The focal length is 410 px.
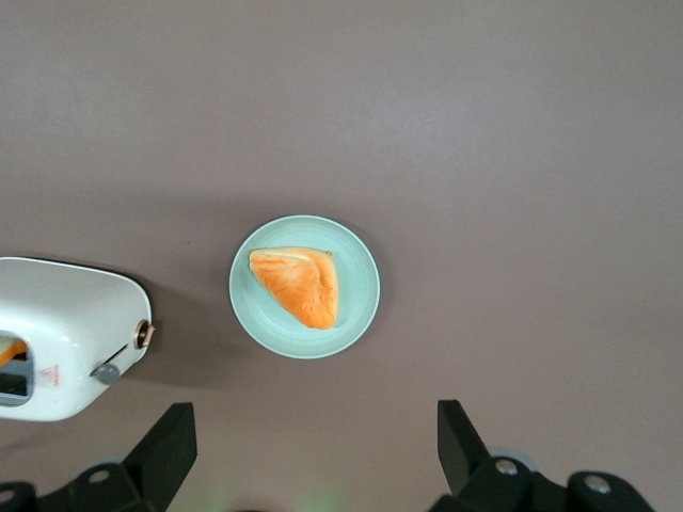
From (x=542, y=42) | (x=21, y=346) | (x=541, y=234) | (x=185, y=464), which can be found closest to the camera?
(x=185, y=464)

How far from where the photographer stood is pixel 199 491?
64.9cm

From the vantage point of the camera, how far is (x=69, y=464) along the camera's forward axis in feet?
2.08

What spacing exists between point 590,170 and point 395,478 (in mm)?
535

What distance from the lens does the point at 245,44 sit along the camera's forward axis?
49.8 cm

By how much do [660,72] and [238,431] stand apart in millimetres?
756

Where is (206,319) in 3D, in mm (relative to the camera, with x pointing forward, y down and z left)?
(582, 89, 198)

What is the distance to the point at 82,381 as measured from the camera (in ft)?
1.42

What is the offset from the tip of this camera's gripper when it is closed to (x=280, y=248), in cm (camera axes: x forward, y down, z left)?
(39.2, -6.5, 7.8)

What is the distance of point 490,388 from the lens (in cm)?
60.9

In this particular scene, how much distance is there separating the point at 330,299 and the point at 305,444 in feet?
0.82

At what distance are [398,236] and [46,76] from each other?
48.7cm

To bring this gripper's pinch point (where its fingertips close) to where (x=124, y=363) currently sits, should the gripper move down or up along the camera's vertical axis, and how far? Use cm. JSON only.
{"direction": "down", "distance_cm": 7.9}

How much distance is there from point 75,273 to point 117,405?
0.721ft

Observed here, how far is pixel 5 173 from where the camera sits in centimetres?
53.4

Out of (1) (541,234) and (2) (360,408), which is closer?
(1) (541,234)

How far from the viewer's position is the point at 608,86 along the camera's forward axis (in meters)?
0.51

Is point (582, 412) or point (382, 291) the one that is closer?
point (382, 291)

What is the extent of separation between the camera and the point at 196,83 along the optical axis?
1.668ft

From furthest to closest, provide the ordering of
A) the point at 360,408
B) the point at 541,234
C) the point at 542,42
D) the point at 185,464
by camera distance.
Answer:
1. the point at 360,408
2. the point at 541,234
3. the point at 542,42
4. the point at 185,464

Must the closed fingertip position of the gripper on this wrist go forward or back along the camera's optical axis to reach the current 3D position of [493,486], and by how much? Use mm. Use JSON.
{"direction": "back", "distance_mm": 67}

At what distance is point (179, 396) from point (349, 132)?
1.491 feet

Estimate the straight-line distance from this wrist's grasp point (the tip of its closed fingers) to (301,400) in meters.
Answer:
0.49

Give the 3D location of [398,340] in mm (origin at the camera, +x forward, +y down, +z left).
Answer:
(590, 120, -75)

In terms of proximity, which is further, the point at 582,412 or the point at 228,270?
the point at 582,412

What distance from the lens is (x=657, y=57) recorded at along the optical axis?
50.5 cm

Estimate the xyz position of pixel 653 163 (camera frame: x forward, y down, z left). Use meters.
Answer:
(0.535, -0.123, -0.404)
